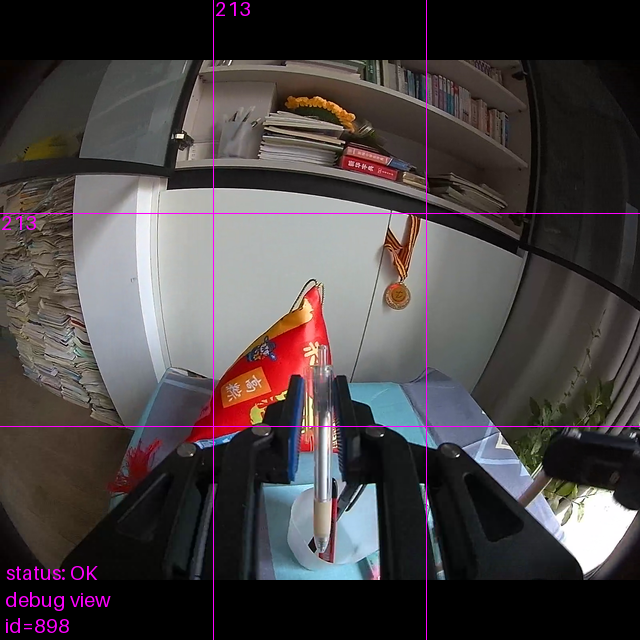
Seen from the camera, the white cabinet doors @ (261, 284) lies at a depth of 21 inches.
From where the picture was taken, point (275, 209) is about 18 inches away.
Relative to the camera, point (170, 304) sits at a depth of 20 inches.
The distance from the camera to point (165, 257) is 18 inches.
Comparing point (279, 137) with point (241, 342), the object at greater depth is point (241, 342).
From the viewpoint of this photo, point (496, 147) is 18 inches away.
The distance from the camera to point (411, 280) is 23 inches.
